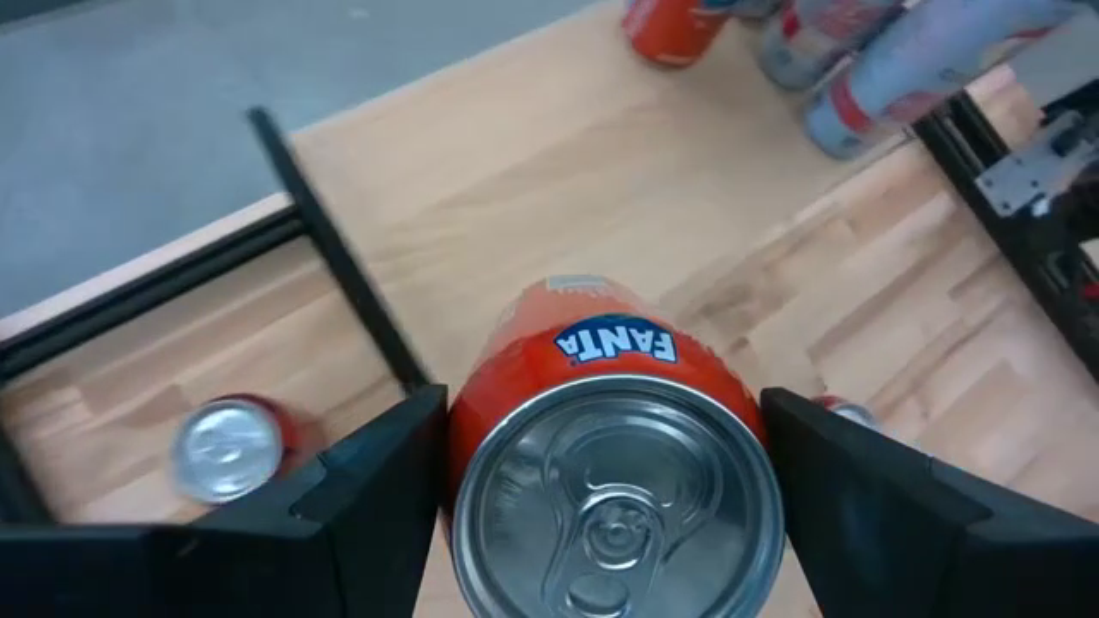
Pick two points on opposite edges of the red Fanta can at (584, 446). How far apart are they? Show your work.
Real size ≈ 5.1 cm
Edge pixels: (450, 447), (762, 445)
Size in pixels = √((762 - 450)² + (447 - 445)²) = 312 px
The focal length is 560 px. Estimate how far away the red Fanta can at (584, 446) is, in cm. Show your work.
Depth = focal length × real size / size in pixels = 560 × 5.1 / 312 = 9.2 cm
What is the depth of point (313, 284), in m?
0.445
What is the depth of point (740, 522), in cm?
9.0
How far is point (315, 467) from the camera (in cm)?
7.1
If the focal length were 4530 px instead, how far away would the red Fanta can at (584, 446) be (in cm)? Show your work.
Depth = focal length × real size / size in pixels = 4530 × 5.1 / 312 = 74.0 cm
